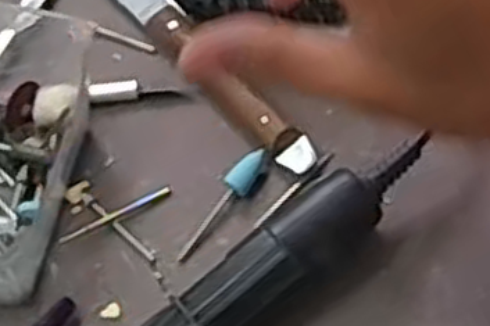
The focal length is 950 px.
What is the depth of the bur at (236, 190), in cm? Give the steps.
Endpoints: (267, 162), (177, 256)
Real size ≈ 4.9 cm
Size in pixels = sqrt((267 - 177)^2 + (256 - 162)^2) = 130 px
Distance = focal length * real size / size in pixels = 950 * 4.9 / 130 = 35.8 cm
